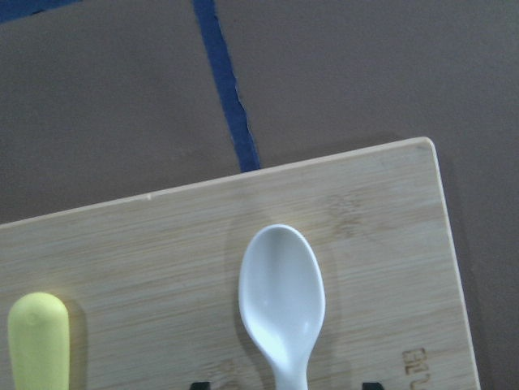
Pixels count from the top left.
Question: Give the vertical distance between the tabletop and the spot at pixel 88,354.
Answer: 16 millimetres.

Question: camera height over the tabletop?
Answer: 170 millimetres.

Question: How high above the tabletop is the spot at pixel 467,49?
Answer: 0 millimetres.

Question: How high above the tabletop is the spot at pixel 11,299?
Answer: 16 millimetres.

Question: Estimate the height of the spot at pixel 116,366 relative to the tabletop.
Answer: 16 millimetres.

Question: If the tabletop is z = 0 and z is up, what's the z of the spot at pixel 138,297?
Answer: 16 millimetres.

